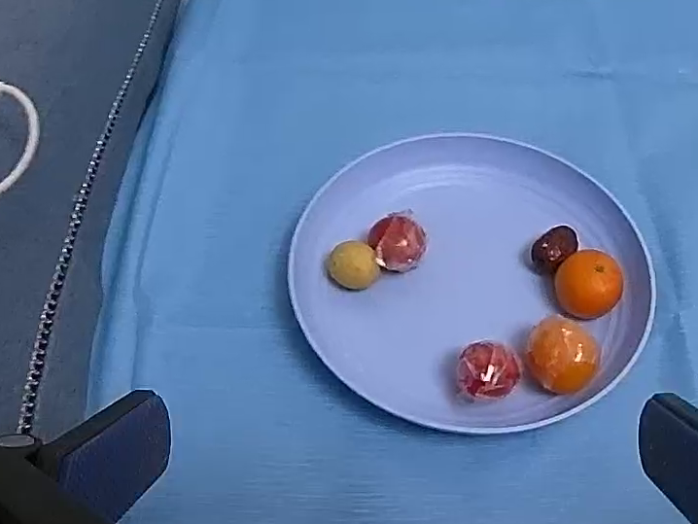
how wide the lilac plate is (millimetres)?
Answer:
201 millimeters.
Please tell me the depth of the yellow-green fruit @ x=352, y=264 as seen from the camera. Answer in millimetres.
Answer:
390 millimeters.
